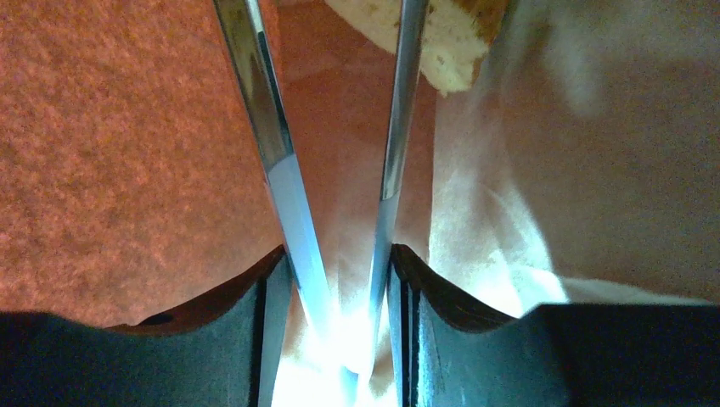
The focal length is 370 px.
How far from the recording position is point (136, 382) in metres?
0.047

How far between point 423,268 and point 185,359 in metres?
0.074

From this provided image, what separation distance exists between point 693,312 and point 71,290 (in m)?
0.252

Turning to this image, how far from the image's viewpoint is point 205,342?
2.38 inches

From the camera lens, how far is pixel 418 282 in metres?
0.099

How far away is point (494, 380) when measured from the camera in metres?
0.050

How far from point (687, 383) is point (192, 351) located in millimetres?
59

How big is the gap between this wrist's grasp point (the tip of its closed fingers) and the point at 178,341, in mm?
99

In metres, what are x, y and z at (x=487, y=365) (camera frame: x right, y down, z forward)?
(0.017, 0.022, 0.050)

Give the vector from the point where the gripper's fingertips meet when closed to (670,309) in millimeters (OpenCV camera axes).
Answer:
(38, -7, -114)

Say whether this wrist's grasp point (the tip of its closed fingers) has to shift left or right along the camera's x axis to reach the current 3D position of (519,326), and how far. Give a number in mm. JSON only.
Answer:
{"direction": "right", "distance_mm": 26}

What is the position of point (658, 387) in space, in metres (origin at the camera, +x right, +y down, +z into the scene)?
(0.025, 0.015, 0.031)

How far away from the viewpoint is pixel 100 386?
4.0cm

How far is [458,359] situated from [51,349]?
50mm

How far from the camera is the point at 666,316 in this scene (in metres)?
0.035

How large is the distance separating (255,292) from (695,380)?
0.085 m

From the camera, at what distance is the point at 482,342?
4.7cm

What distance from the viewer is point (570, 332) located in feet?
0.112

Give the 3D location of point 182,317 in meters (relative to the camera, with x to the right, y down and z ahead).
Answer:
(-0.036, 0.022, 0.074)

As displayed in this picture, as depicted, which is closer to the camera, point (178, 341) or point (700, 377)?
point (700, 377)

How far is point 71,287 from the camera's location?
19.8 cm
